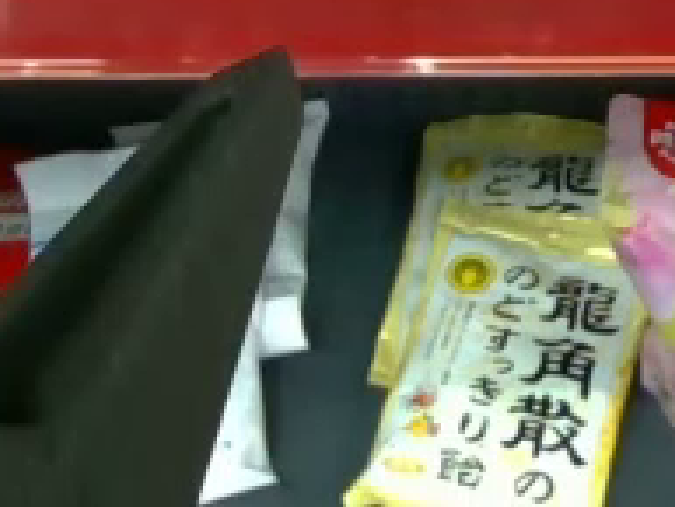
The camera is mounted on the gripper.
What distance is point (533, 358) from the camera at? ~61.9 cm
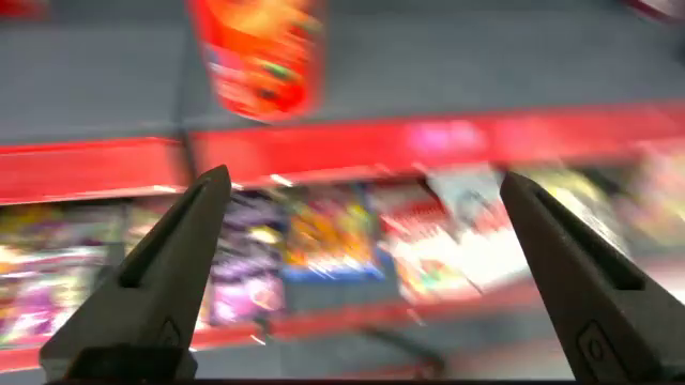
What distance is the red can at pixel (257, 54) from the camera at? ~20.1 cm
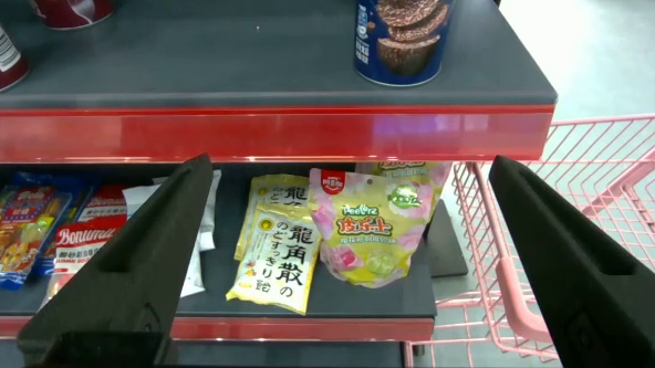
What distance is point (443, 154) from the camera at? ~26.1 cm
